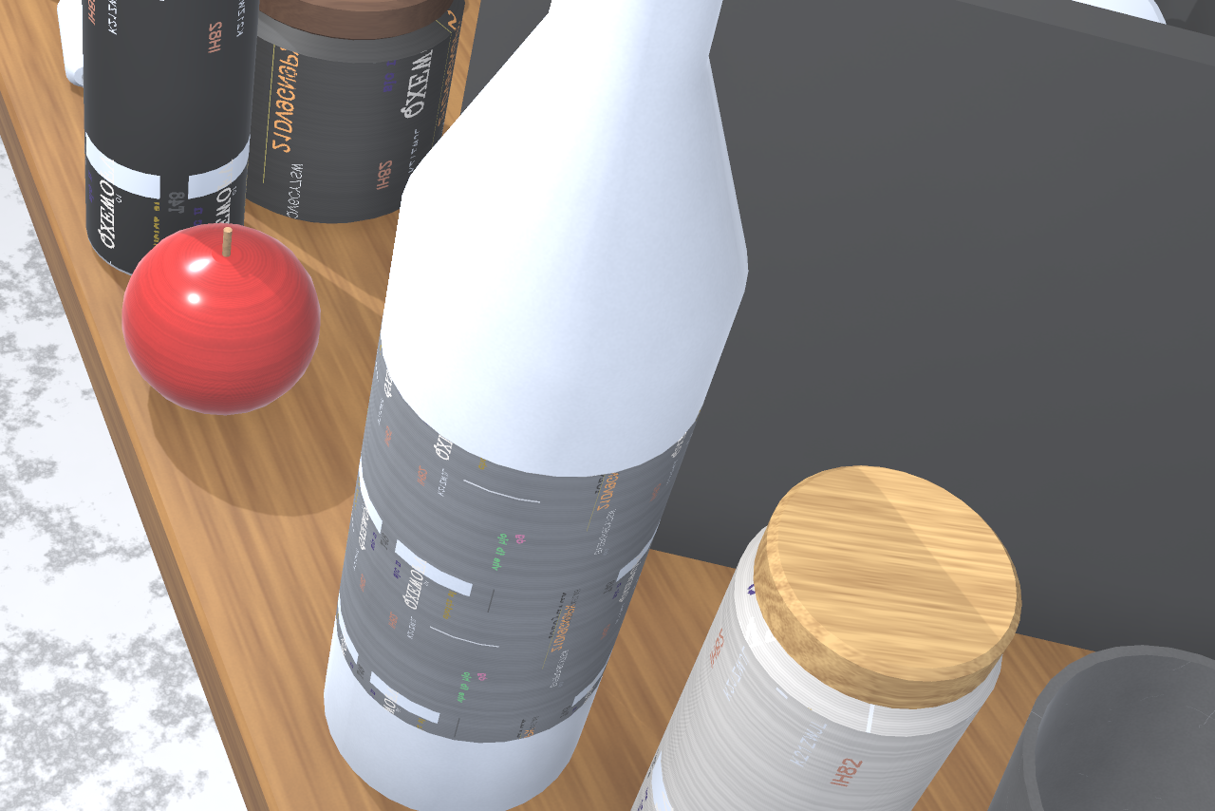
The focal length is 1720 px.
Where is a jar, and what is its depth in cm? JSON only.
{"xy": [842, 652], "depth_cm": 36.3}
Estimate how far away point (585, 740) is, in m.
0.503
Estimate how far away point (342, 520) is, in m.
0.538
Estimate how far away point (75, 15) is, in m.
0.652
